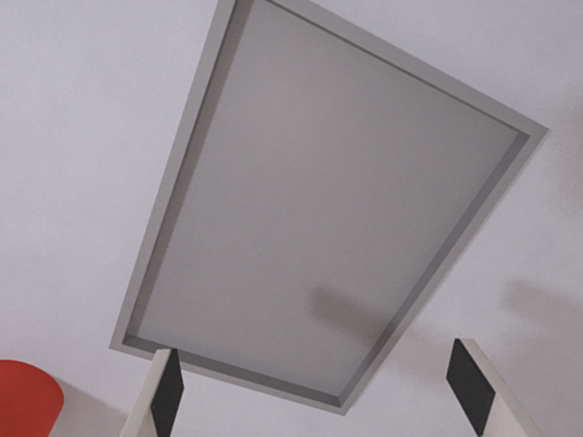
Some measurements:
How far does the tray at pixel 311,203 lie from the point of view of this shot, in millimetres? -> Roughly 168 millimetres
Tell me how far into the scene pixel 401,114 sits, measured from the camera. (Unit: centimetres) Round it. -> Roughly 15 centimetres
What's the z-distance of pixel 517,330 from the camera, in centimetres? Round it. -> Roughly 21 centimetres
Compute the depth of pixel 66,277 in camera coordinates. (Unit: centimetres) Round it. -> Roughly 18 centimetres
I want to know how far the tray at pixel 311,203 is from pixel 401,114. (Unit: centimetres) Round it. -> Roughly 6 centimetres
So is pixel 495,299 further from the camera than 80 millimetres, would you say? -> Yes
